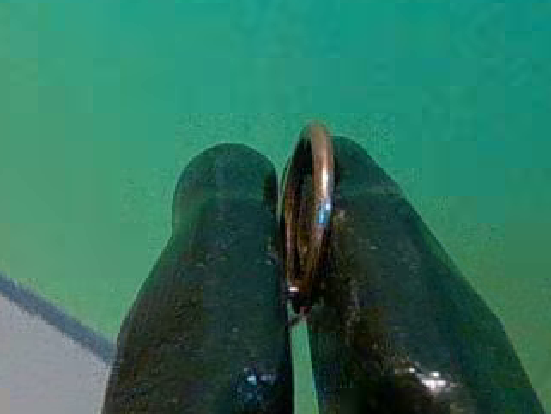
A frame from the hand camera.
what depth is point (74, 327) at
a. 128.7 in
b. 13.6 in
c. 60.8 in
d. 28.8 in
b
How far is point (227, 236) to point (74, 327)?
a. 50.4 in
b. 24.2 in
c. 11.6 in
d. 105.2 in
c
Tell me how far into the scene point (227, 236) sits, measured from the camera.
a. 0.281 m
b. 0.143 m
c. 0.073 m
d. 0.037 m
c
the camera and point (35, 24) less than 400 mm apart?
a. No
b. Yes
b
